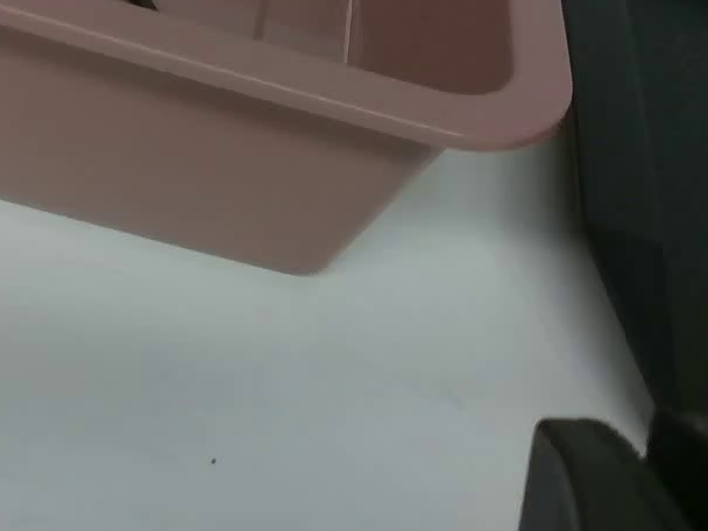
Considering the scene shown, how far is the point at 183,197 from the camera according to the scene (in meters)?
0.27

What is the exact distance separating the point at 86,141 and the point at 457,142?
0.09 m

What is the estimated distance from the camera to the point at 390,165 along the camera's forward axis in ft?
0.80

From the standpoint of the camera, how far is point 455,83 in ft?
0.92

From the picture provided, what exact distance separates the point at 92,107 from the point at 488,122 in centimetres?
9.0

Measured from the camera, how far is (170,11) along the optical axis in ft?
1.21

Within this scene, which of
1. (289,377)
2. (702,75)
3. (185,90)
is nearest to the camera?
(185,90)

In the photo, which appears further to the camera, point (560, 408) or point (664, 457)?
point (560, 408)

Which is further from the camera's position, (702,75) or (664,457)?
(702,75)

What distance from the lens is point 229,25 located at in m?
0.38

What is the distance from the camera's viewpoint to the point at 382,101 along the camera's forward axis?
0.22 metres

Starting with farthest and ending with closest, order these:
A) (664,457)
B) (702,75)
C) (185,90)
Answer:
1. (702,75)
2. (185,90)
3. (664,457)

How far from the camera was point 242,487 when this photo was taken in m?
0.25

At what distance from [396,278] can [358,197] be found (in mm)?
62

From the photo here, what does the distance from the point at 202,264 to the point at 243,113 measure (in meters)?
0.07

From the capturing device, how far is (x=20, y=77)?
0.23m

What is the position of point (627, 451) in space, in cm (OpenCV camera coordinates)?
(2.7, 1.8, 11.0)

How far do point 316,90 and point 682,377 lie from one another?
163 millimetres

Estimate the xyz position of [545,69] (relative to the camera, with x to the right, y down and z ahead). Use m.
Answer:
(0.044, -0.045, 0.248)

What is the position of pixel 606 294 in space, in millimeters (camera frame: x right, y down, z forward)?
(72, 8, 315)

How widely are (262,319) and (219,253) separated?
0.02 m

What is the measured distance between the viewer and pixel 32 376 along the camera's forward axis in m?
0.25

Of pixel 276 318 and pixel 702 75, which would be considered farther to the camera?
pixel 702 75
